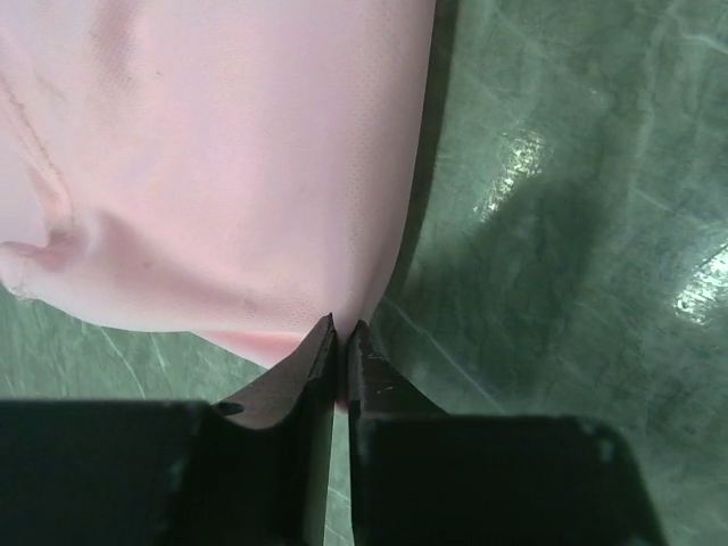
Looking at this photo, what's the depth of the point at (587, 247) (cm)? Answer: About 11.7 cm from the camera.
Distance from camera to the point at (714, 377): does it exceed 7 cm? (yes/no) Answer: yes
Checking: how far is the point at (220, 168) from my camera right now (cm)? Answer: It's about 16.2 cm away.
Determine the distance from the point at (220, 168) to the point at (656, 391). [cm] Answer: Roughly 15.5 cm in a straight line.
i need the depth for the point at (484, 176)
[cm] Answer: The depth is 12.5 cm.
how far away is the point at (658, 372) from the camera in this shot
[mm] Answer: Looks like 116 mm.
